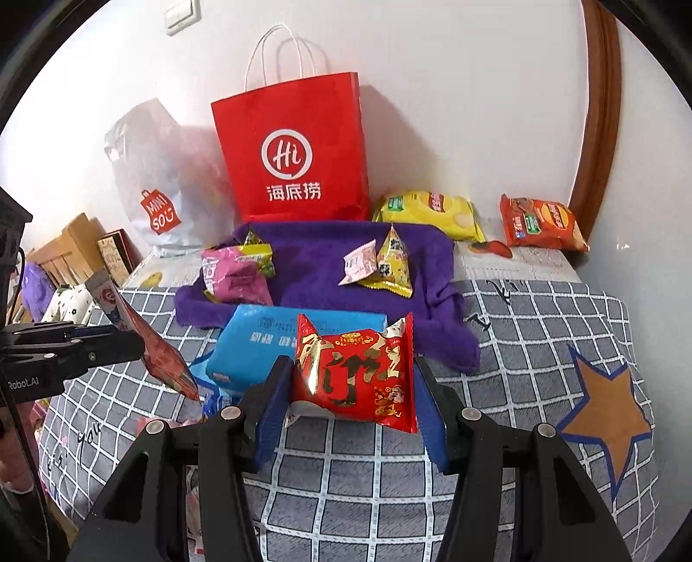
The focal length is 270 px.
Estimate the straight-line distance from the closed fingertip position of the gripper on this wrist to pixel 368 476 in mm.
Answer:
126

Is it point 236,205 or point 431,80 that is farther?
point 236,205

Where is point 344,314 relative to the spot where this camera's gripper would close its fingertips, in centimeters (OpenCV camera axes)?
(-0.8, -1.9, 10.9)

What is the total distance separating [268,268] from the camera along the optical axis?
36.0cm

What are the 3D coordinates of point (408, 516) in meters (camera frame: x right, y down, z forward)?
(0.044, 0.171, 0.148)

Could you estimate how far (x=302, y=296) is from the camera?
1.118 feet

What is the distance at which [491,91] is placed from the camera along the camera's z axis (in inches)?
12.27

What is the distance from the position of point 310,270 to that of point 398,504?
315mm

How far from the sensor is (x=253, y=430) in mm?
69

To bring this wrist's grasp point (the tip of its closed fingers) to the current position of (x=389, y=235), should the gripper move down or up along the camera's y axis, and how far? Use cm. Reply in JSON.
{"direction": "up", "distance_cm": 10.9}

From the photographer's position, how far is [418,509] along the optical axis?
153mm

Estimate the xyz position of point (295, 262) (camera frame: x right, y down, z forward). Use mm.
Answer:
(-86, -49, 401)

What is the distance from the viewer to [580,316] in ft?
0.894

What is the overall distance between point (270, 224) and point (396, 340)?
1.275ft

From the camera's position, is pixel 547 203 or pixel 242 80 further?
pixel 547 203

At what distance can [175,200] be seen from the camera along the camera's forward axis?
0.376m

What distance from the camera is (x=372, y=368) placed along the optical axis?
0.106 m

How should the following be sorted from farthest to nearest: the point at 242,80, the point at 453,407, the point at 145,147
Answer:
the point at 242,80 > the point at 145,147 > the point at 453,407

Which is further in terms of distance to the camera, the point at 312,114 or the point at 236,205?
the point at 236,205

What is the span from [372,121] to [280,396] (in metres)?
0.458

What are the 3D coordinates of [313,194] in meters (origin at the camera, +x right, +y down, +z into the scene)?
(-0.060, -0.157, 0.398)

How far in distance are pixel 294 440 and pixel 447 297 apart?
20.8cm

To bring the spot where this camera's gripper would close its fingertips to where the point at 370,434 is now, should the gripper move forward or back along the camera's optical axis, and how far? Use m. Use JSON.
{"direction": "forward", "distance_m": 0.080}

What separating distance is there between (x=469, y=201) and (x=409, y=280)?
28.0 centimetres

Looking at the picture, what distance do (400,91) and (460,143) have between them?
0.143 metres

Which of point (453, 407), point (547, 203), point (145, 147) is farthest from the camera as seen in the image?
point (547, 203)

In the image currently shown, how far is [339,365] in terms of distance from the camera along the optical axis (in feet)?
0.351
